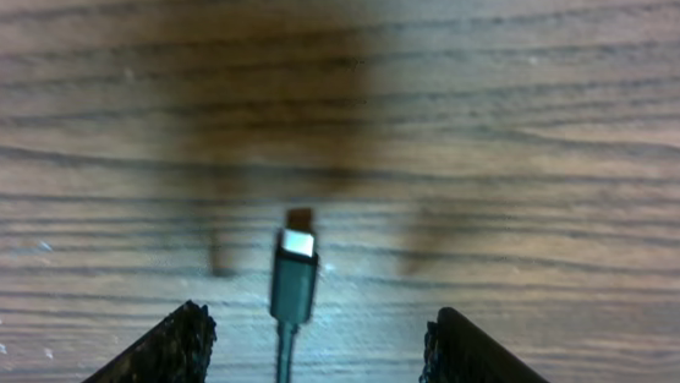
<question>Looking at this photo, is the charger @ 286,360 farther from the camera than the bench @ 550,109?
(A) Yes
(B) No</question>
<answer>(A) Yes</answer>
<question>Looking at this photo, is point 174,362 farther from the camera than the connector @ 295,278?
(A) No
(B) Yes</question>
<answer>(A) No</answer>
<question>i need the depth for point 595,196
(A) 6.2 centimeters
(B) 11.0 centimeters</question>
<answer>(B) 11.0 centimeters</answer>
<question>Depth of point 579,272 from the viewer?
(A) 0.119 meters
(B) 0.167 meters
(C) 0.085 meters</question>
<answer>(A) 0.119 meters</answer>
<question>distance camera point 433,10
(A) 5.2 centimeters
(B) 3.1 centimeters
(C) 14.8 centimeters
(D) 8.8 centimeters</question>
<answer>(D) 8.8 centimeters</answer>
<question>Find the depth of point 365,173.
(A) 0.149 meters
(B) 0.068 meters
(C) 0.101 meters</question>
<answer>(C) 0.101 meters</answer>
